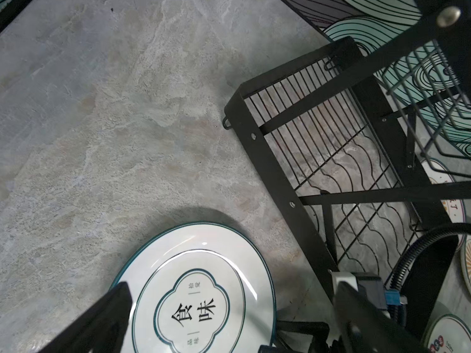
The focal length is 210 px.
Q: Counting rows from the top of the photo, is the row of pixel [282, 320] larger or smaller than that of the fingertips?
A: larger
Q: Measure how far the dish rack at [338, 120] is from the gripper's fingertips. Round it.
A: 0.41 meters
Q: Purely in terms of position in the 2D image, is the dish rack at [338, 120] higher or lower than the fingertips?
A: higher
